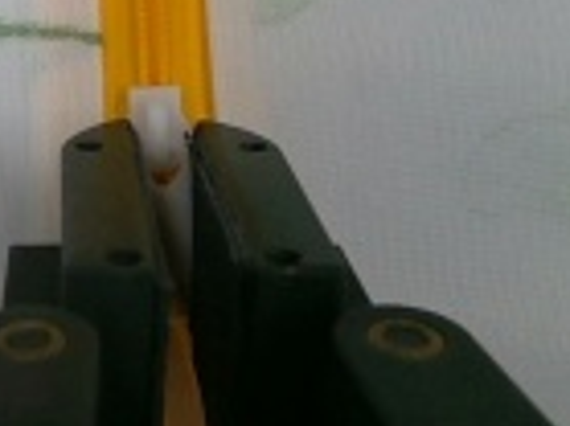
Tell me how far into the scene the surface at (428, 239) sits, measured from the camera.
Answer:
13.3 centimeters
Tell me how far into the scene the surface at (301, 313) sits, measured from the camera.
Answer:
7.5 centimeters
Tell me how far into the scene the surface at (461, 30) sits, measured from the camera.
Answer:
13.2 centimeters
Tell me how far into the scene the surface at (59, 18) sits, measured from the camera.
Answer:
9.9 centimeters
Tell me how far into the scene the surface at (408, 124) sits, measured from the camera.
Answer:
13.0 centimeters
